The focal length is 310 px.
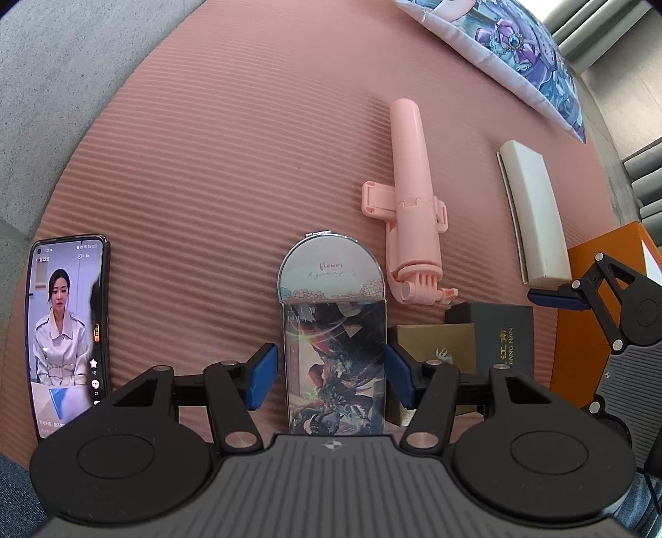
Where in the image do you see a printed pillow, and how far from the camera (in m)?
(517, 46), 0.260 m

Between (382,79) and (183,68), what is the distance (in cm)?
20.2

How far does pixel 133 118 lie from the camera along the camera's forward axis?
0.640 ft

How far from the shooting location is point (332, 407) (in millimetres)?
144

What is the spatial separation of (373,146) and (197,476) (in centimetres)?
26.0

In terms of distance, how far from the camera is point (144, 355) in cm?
16.4

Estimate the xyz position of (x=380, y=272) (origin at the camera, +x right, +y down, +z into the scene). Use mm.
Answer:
(33, -1, 207)

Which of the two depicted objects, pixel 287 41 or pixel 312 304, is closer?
pixel 312 304

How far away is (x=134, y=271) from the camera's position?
17.4 centimetres

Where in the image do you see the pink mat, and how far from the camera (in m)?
[228, 166], 0.209 m

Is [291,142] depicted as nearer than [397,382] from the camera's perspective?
No

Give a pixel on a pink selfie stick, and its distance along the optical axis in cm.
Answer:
(414, 195), 20.4 cm

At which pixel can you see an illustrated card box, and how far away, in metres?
(335, 364), 0.147 metres

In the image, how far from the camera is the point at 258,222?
20.6cm

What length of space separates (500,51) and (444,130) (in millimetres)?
164

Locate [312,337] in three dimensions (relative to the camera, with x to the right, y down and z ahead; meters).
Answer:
(-0.010, 0.030, 0.148)

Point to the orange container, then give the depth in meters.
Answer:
(588, 323), 0.229 meters

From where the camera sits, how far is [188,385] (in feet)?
0.29

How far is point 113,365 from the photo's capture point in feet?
0.51

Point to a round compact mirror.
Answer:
(331, 269)

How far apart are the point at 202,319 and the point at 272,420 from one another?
77 millimetres

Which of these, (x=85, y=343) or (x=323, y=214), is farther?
(x=323, y=214)

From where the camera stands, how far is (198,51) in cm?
22.8
